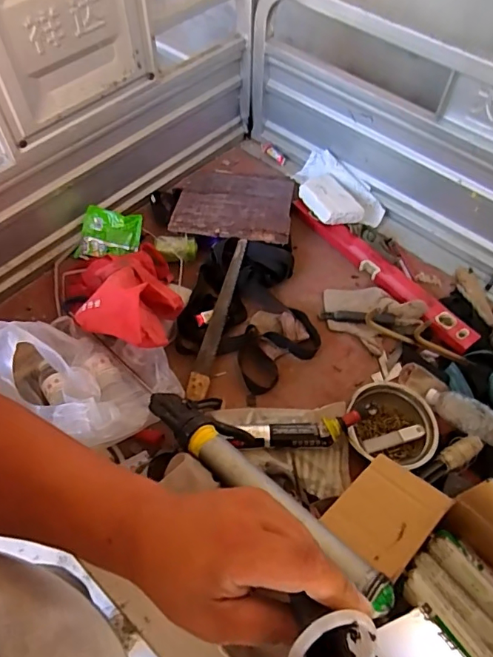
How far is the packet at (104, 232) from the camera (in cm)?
119.8
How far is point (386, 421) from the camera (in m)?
0.931
